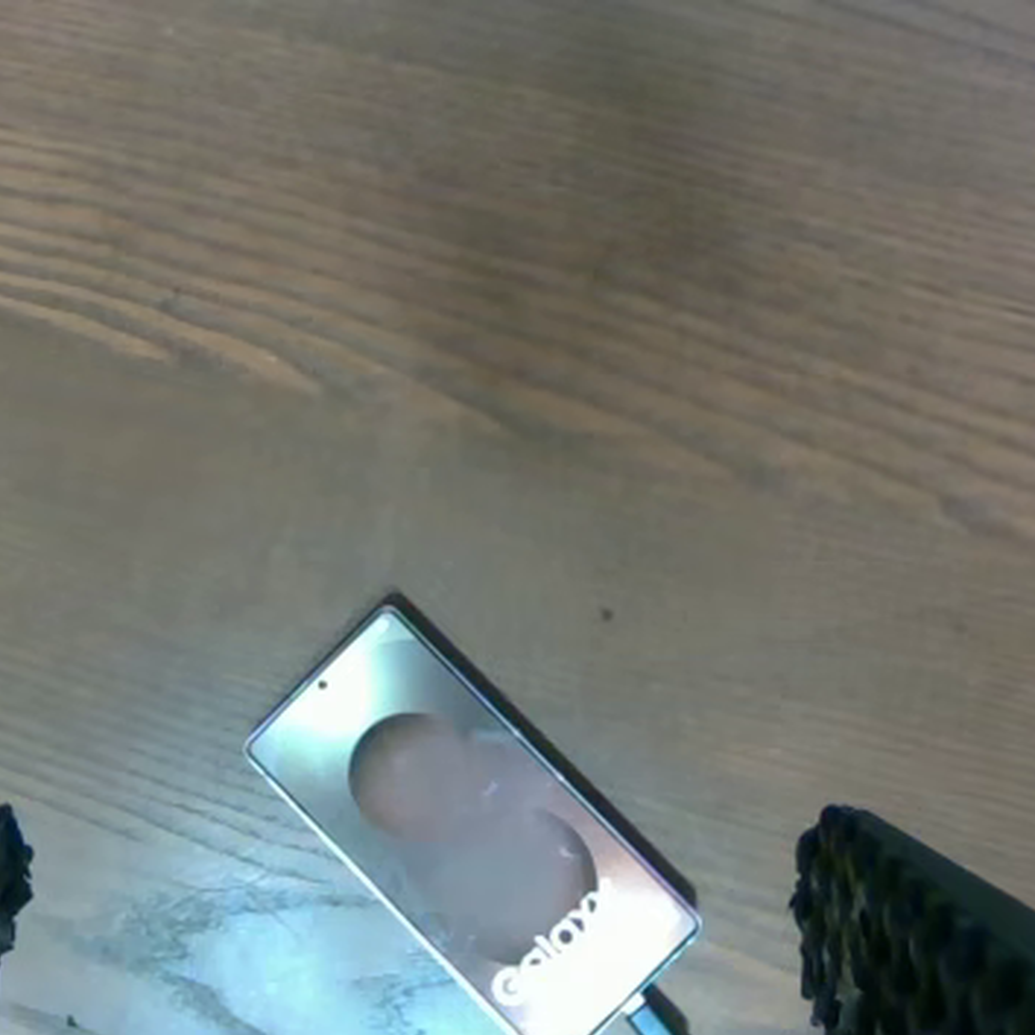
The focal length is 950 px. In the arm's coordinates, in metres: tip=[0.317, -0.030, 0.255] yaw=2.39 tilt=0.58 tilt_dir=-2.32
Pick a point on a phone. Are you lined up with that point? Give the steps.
Phone: pixel (396, 749)
Spot straight below the gripper: (412, 708)
Gap right in the image ≈ -0.006 m
Gap up in the image ≈ -0.015 m
Image right, in the arm's axes = (cos(yaw), sin(yaw)) = (cos(2.39), sin(2.39)) = (-0.731, 0.683)
Image up, in the arm's axes = (-sin(yaw), cos(yaw)) = (-0.683, -0.731)
Move = gap right * image right + gap up * image up = -0.006 * (-0.731, 0.683) + (-0.015) * (-0.683, -0.731) = (0.015, 0.007) m
New position = tip + move = (0.317, -0.030) + (0.015, 0.007) = (0.332, -0.023) m
Length of the move = sqrt(0.015^2 + 0.007^2) = 0.017 m
Lined up (within 0.02 m)? 0.017 < 0.02, so yes
